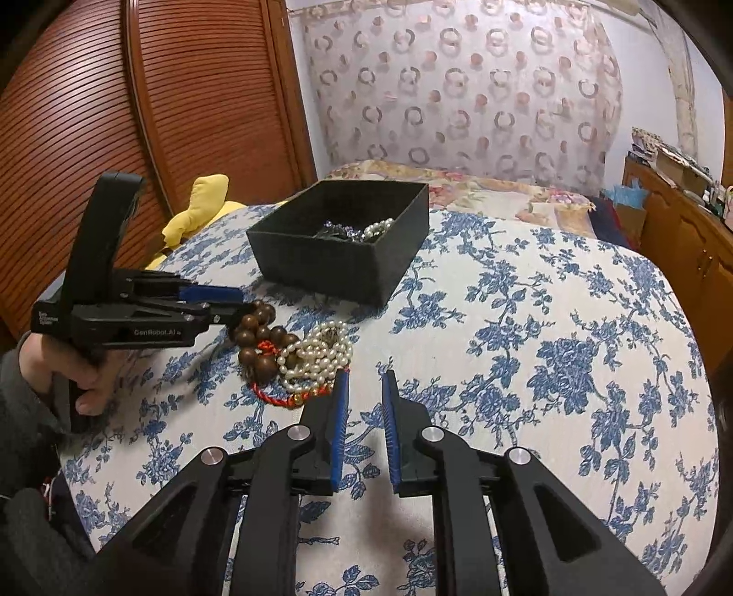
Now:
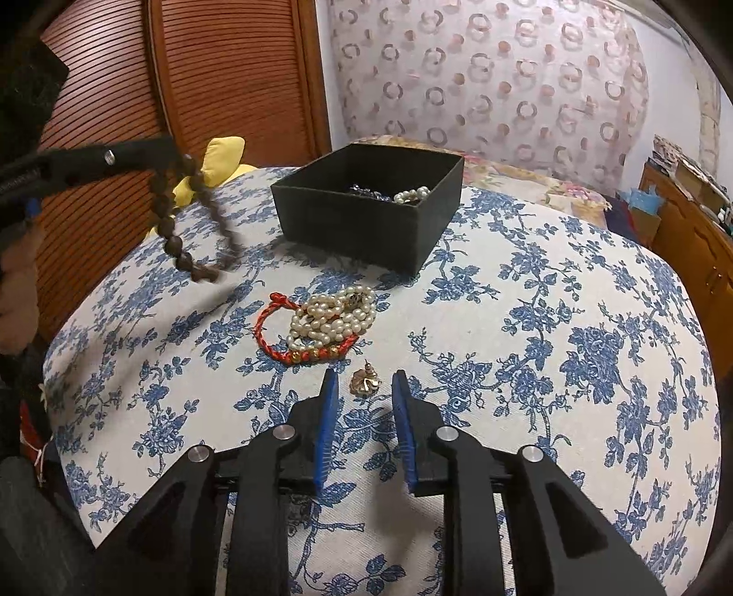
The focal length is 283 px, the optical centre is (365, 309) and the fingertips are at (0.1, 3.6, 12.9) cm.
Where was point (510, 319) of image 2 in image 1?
[475, 341]
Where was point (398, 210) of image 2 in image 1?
[359, 249]
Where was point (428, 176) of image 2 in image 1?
[395, 206]
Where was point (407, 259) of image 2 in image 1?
[373, 293]
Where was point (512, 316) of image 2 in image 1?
[478, 337]
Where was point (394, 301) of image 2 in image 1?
[363, 333]
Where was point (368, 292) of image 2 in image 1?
[341, 326]
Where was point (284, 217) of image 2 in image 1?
[261, 260]
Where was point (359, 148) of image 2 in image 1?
[329, 185]
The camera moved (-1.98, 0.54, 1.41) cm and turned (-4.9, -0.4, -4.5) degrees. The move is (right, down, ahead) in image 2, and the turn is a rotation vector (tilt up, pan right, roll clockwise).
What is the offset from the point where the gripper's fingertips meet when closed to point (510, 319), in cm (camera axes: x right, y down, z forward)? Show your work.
In image 1: (475, 341)
Lens distortion: too large to triangulate
Estimated depth ≈ 16.7 cm
Right of the camera ≈ 9.4 cm
Down from the camera ≈ 0.7 cm
Offset = (right, down, depth) - fingertips = (9.4, 0.7, 16.7) - (0.1, 3.6, 12.9) = (9.3, -2.9, 3.8) cm
Is that point where the fingertips would close? no
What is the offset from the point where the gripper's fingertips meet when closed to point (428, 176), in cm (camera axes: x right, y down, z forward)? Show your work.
In image 1: (395, 206)
Lens distortion: too large to triangulate
Estimated depth ≈ 25.5 cm
Right of the camera ≈ 6.3 cm
Down from the camera ≈ -13.3 cm
Offset = (right, down, depth) - fingertips = (6.3, -13.3, 25.5) - (0.1, 3.6, 12.9) = (6.2, -16.9, 12.6) cm
Is that point where the fingertips would close? no
